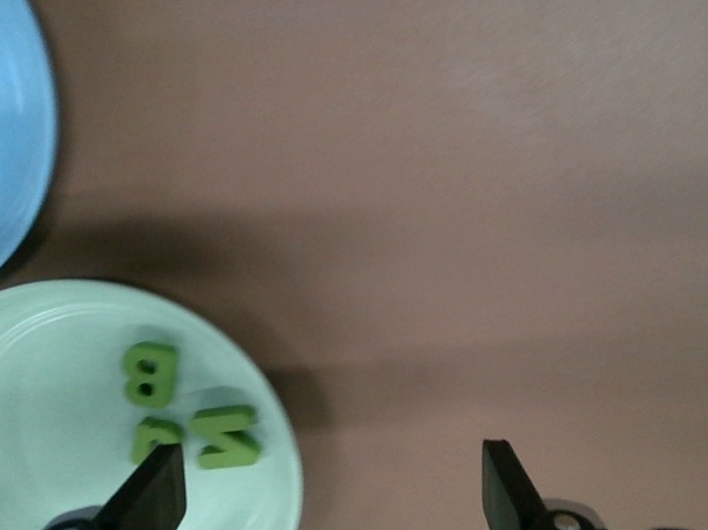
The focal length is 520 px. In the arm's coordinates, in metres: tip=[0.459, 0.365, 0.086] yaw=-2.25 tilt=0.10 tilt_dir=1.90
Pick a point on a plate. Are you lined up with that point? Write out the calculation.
Plate: at (40, 420)
Spot straight below the gripper: (354, 346)
Gap right in the picture ≈ -0.163 m
Gap up in the picture ≈ -0.038 m
Picture right, in the arm's axes = (cos(yaw), sin(yaw)) = (cos(-2.25), sin(-2.25)) = (-0.628, -0.778)
Picture up, in the arm's axes = (-sin(yaw), cos(yaw)) = (0.778, -0.628)
Move = gap right * picture right + gap up * picture up = -0.163 * (-0.628, -0.778) + (-0.038) * (0.778, -0.628) = (0.073, 0.151) m
Target = tip + move = (0.459, 0.365) + (0.073, 0.151) = (0.532, 0.516) m
Length of the move = sqrt(0.073^2 + 0.151^2) = 0.168 m
Lined up (within 0.02 m)? 0.168 >= 0.02, so no
